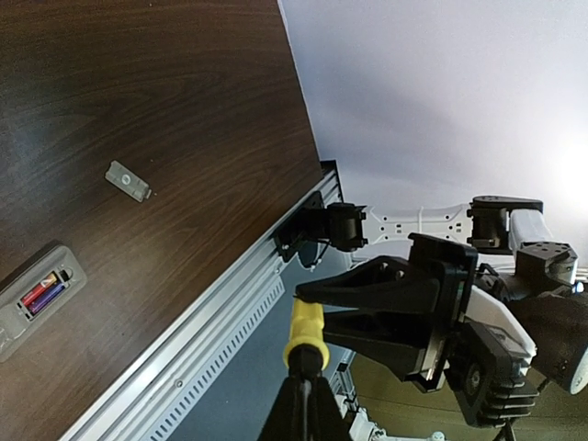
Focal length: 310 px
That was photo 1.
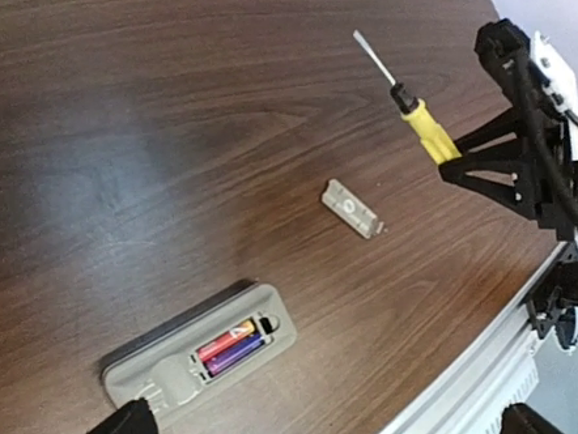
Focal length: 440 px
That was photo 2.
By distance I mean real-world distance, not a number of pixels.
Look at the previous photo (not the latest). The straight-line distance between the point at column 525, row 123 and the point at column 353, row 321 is 62.0 centimetres.
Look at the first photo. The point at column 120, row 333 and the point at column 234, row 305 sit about 20.0 centimetres from each other.
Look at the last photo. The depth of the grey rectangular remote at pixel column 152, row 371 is 24.2 centimetres.
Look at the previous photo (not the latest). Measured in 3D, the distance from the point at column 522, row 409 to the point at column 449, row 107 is 64.2 centimetres.
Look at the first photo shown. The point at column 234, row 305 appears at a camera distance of 47.6 centimetres.
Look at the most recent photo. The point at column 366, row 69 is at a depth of 41.3 centimetres.
